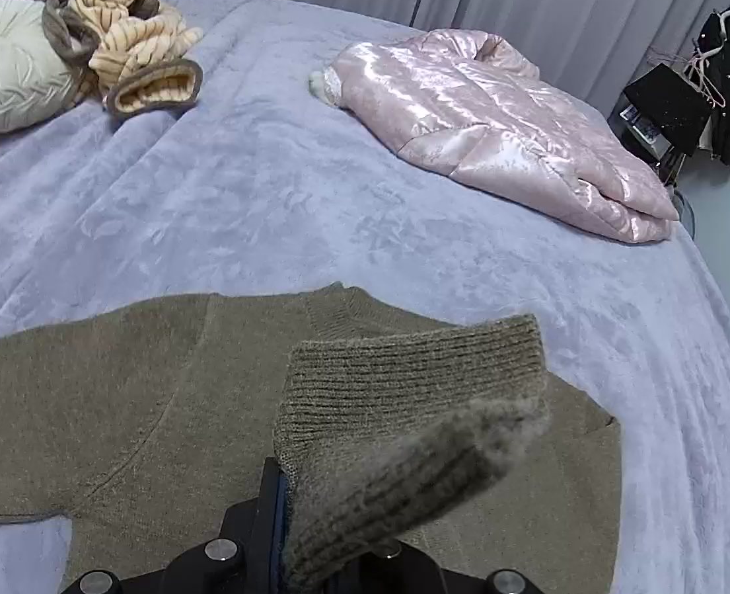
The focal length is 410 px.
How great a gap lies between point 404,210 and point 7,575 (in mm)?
466

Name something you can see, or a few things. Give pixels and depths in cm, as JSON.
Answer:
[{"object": "shiny pink quilted jacket", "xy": [501, 122], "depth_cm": 51.0}]

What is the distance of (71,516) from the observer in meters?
0.17

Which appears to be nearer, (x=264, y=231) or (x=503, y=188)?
(x=264, y=231)

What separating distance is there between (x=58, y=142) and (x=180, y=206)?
9.81 inches

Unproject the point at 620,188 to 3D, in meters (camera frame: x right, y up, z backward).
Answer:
(0.397, 0.182, -0.525)

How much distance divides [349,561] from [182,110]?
0.55 m

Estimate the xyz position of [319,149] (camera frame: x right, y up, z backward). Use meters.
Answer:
(-0.048, 0.176, -0.458)

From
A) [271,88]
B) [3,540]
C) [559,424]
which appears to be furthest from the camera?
[271,88]

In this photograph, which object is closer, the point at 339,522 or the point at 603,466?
the point at 339,522

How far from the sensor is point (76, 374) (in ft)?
0.72

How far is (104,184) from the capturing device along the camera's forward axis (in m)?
0.34

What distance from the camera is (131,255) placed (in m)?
0.30

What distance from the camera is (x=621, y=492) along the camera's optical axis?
10.98 inches

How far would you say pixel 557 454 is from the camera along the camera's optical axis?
0.28m

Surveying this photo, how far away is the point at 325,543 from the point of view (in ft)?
0.21

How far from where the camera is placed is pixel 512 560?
22.7 cm

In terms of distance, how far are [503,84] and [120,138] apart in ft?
2.19
